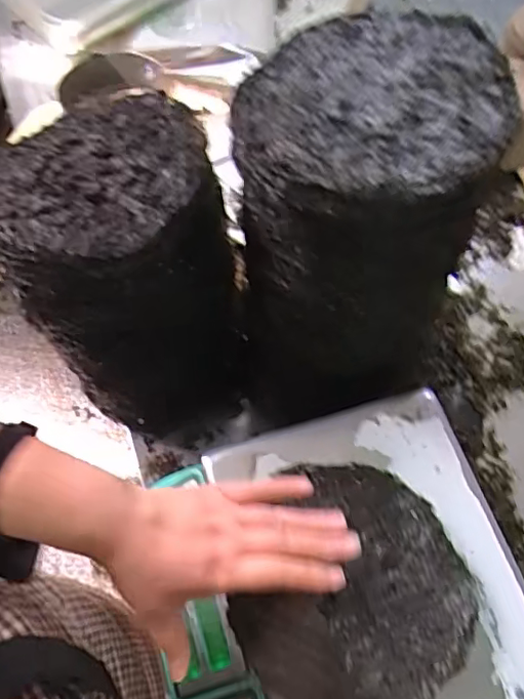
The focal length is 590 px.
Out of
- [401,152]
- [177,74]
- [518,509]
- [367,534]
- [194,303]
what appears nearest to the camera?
[401,152]

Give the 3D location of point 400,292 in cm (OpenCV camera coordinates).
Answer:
(11.6, -4.7, 49.9)

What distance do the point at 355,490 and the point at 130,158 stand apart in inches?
13.14

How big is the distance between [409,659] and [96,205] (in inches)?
16.68

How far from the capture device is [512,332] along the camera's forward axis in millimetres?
817

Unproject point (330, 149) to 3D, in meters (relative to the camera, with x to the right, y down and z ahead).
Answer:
(0.050, -0.145, 0.438)

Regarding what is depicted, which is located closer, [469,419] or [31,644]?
[31,644]

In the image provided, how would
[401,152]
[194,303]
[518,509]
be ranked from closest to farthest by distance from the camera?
1. [401,152]
2. [194,303]
3. [518,509]

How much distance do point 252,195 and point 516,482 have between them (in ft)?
1.615

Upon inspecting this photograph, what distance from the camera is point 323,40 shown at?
48.3cm

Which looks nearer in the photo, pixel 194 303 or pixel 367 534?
pixel 367 534

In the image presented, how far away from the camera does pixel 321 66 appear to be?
47.4 cm

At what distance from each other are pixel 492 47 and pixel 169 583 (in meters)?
0.455

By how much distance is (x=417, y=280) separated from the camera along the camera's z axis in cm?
49.7

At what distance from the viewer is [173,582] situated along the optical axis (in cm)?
39.9

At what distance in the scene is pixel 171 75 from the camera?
0.949 m

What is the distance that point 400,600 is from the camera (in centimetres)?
45.8

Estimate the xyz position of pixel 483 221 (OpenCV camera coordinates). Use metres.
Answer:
(0.333, -0.191, 0.894)

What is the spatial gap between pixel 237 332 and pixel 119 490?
32.5 centimetres

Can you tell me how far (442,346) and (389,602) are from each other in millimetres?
426

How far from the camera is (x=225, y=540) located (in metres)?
0.422

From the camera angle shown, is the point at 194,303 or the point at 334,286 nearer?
the point at 334,286

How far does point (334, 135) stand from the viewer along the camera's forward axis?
17.22 inches
